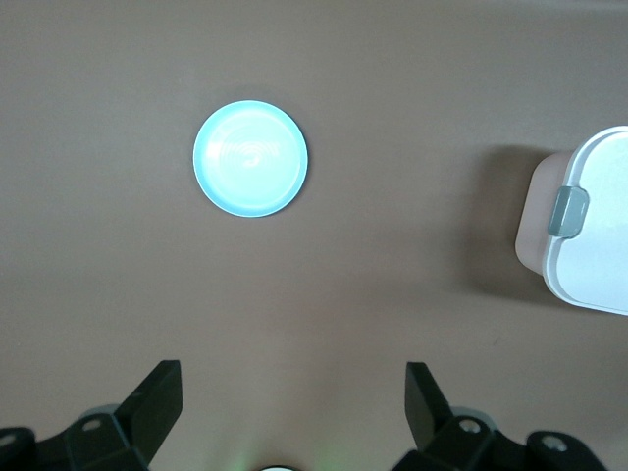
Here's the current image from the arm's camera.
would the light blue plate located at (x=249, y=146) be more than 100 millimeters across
yes
